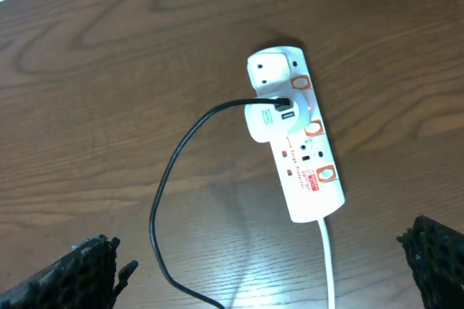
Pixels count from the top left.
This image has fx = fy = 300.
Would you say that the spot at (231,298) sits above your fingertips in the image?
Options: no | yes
no
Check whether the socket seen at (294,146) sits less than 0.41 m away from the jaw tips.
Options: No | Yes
Yes
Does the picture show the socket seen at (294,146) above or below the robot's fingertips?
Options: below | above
above
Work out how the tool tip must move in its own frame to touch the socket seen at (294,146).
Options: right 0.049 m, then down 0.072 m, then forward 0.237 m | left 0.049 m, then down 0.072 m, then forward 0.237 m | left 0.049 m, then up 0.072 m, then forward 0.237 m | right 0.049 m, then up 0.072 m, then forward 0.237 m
right 0.049 m, then down 0.072 m, then forward 0.237 m
